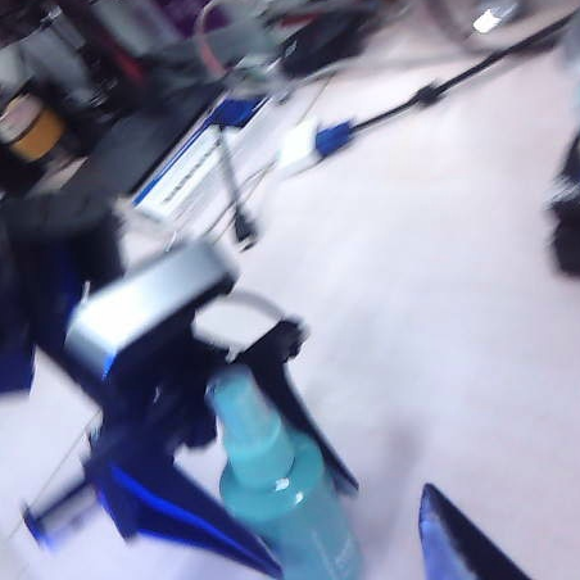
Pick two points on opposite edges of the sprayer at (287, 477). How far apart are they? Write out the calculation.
Real size ≈ 4.6 cm
Edges: (236, 519), (320, 451)
Apparent size = √((320 − 236)² + (519 − 451)²) = 108 px
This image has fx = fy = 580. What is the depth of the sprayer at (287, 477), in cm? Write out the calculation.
Depth = focal length × real size ÷ apparent size = 580 × 4.6 ÷ 108 = 24.7 cm
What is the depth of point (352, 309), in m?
0.413
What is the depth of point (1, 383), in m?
0.325
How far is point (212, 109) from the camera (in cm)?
78.6
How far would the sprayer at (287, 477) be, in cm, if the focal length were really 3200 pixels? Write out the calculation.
Depth = focal length × real size ÷ apparent size = 3200 × 4.6 ÷ 108 = 136.3 cm
